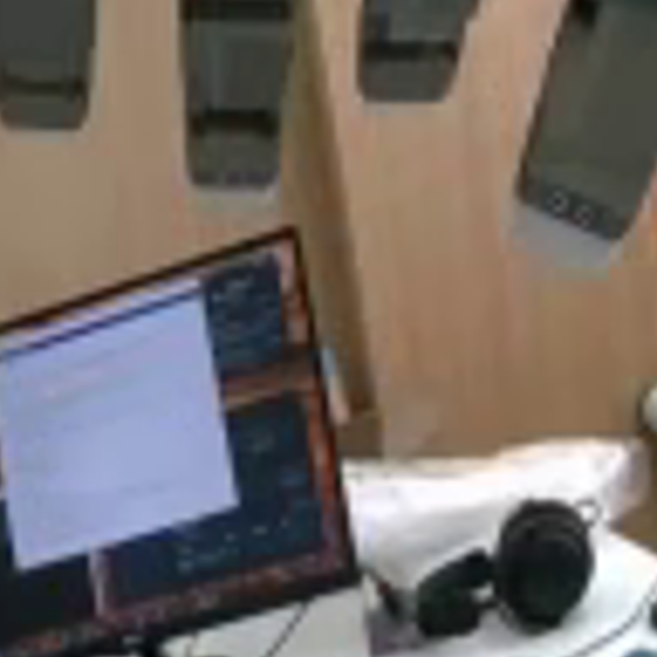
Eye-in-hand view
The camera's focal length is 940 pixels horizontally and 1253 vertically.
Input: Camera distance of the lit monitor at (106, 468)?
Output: Around 3.5 ft.
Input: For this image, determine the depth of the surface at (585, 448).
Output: The camera is 4.3 ft from the surface at (585, 448).
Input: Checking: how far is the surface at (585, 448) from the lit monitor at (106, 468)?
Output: That's roughly 2.1 ft.
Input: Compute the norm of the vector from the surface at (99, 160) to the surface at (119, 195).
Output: Just about 0.3 ft.
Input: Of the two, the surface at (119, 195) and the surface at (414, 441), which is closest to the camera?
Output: The closer one is the surface at (414, 441).
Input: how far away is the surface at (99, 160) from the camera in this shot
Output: About 8.8 ft.
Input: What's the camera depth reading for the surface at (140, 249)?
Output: Looks like 8.9 ft.
